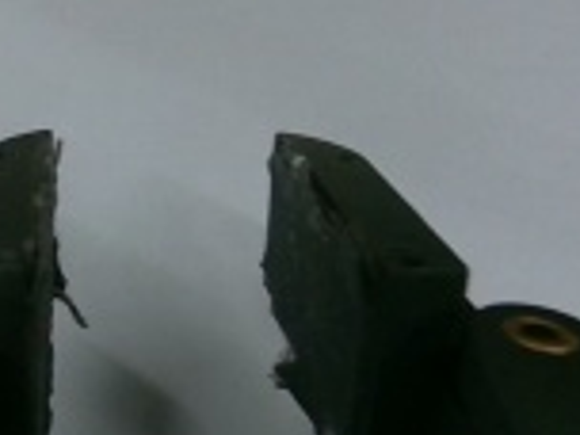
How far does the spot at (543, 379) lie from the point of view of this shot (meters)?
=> 0.072 meters
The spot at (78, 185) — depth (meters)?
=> 0.144 meters
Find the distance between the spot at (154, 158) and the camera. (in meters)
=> 0.150 meters
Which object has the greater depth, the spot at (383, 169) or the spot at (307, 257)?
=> the spot at (383, 169)
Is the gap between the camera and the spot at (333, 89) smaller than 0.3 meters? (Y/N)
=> Y
